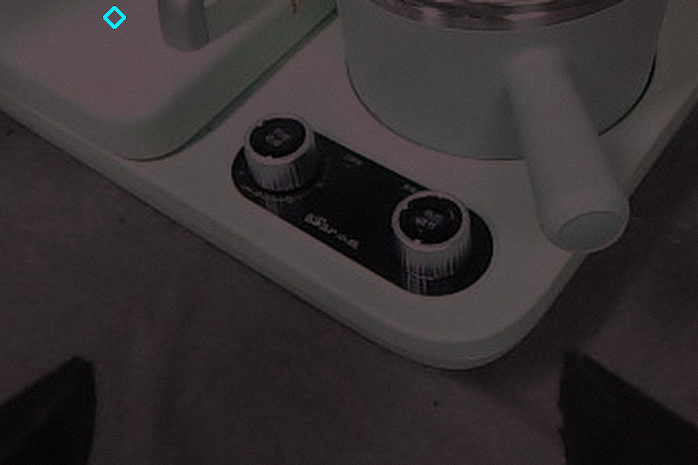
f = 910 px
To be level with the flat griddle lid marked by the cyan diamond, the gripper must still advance 358 mm.
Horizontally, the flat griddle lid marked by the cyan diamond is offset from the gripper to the left.
